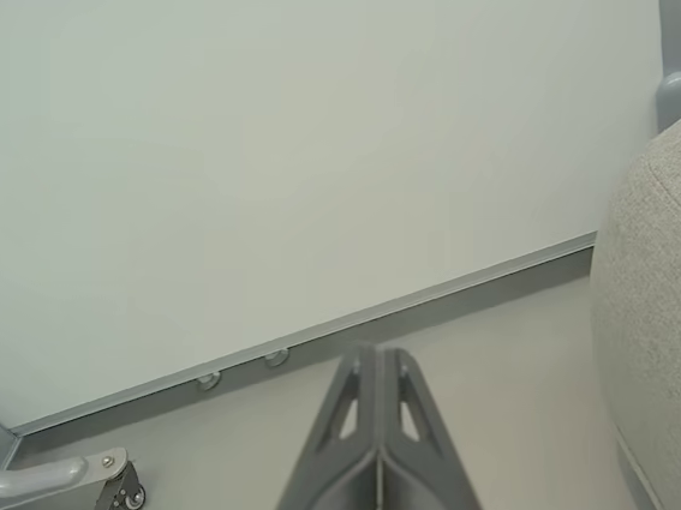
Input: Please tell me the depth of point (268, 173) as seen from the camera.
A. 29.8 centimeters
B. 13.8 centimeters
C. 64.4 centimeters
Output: C
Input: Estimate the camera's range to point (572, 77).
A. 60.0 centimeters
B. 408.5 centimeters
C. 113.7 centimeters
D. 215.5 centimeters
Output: A
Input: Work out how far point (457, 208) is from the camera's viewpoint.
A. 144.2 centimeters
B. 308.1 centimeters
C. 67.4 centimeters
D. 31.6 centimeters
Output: C
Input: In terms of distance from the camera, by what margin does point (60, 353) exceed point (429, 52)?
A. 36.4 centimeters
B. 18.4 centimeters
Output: B
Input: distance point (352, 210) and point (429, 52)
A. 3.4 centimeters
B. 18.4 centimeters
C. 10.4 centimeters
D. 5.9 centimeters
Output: B
